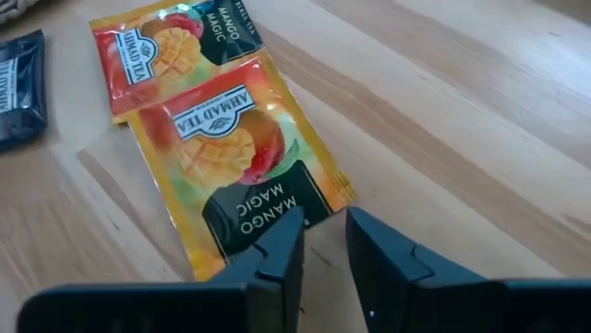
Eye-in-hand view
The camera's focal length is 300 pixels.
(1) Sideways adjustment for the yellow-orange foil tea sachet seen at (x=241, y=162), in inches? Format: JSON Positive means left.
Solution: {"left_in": 1.3}
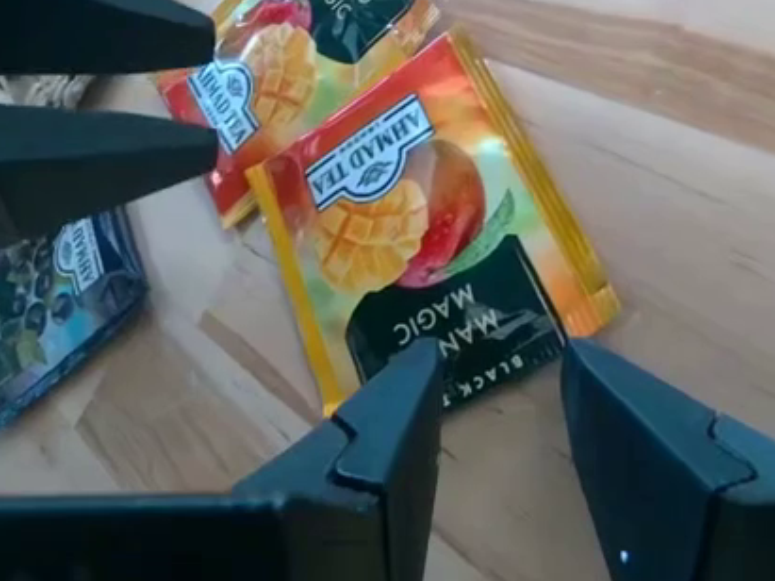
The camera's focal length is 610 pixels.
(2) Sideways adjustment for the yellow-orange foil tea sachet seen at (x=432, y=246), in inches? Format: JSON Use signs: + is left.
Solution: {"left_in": 0.6}
